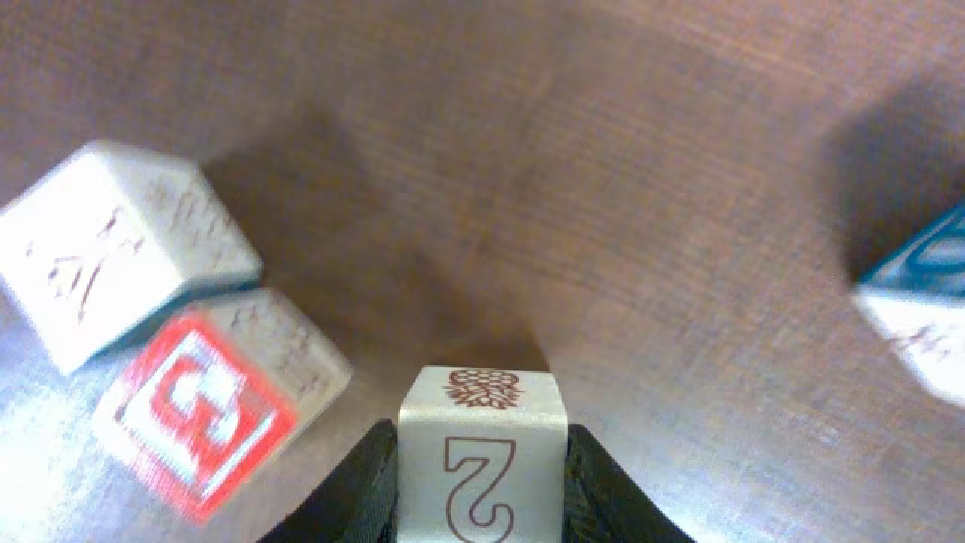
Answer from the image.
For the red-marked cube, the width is 3 cm.
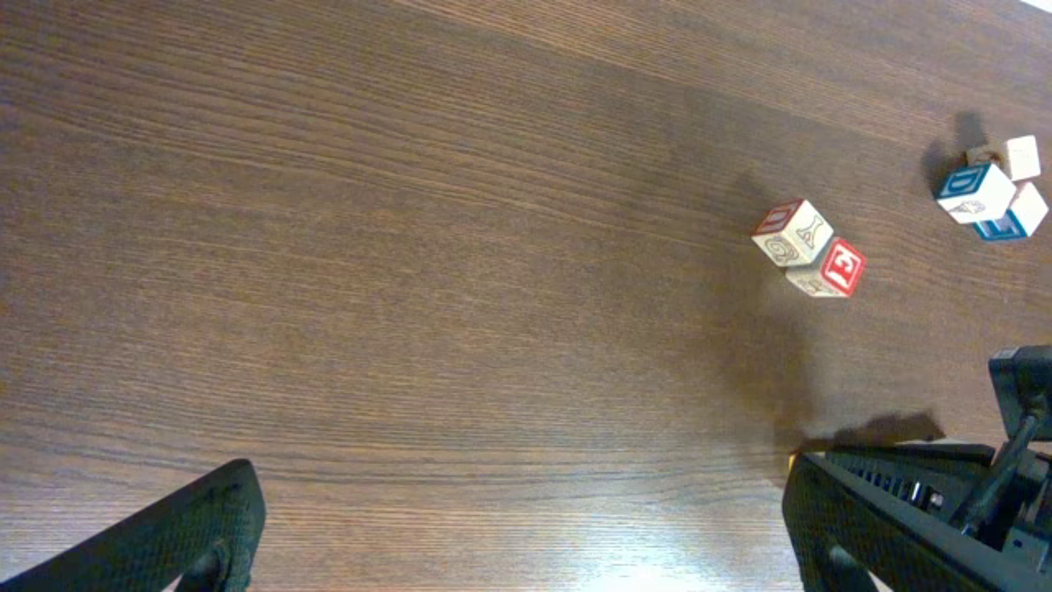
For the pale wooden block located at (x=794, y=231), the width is 4 cm.
